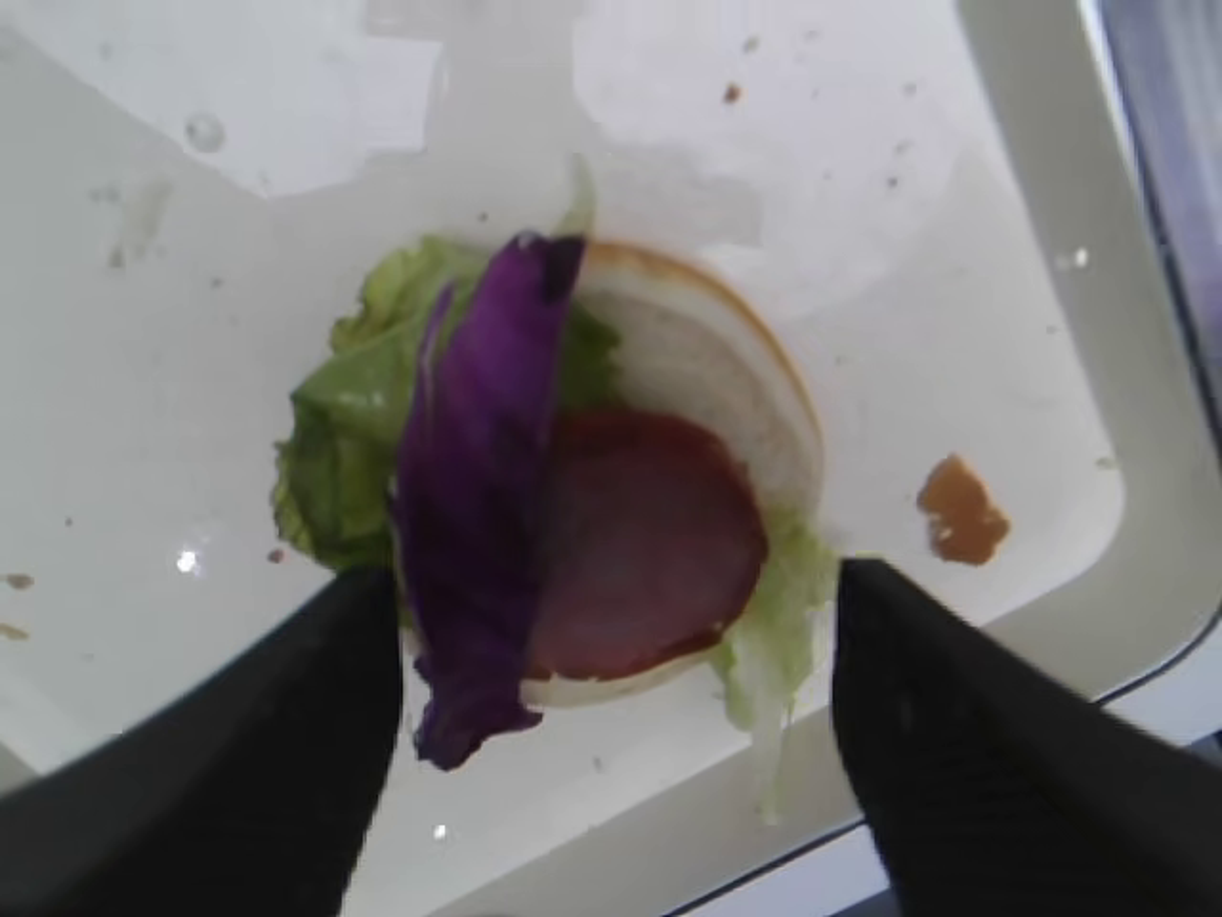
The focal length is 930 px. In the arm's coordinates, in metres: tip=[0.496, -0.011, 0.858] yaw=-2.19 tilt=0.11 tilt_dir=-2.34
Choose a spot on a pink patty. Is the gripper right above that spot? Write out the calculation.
Pink patty: pixel (640, 547)
Where the gripper would land: (597, 520)
Offset right in the picture ≈ 0.008 m
Offset up in the picture ≈ -0.006 m
Picture right, in the arm's axes = (cos(yaw), sin(yaw)) = (cos(-2.19), sin(-2.19)) = (-0.580, -0.814)
Picture up, in the arm's axes = (-sin(yaw), cos(yaw)) = (0.814, -0.580)
Move = offset right * picture right + offset up * picture up = 0.008 * (-0.580, -0.814) + (-0.006) * (0.814, -0.580) = (-0.010, -0.003) m
Target = tip + move = (0.496, -0.011) + (-0.010, -0.003) = (0.486, -0.014) m
Distance to move = sqrt((-0.010)^2 + (-0.003)^2) = 0.010 m
Lined up (within 0.02 m)? 0.010 < 0.02, so yes
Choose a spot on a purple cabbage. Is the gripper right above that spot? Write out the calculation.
Purple cabbage: pixel (480, 488)
Where the gripper would land: (597, 520)
Offset right in the picture ≈ -0.018 m
Offset up in the picture ≈ 0.009 m
Picture right, in the arm's axes = (cos(yaw), sin(yaw)) = (cos(-2.19), sin(-2.19)) = (-0.580, -0.814)
Picture up, in the arm's axes = (-sin(yaw), cos(yaw)) = (0.814, -0.580)
Move = offset right * picture right + offset up * picture up = -0.018 * (-0.580, -0.814) + 0.009 * (0.814, -0.580) = (0.018, 0.009) m
Target = tip + move = (0.496, -0.011) + (0.018, 0.009) = (0.514, -0.002) m
Distance to move = sqrt(0.018^2 + 0.009^2) = 0.02012 m
Lined up (within 0.02 m)? 0.02012 >= 0.02, so no
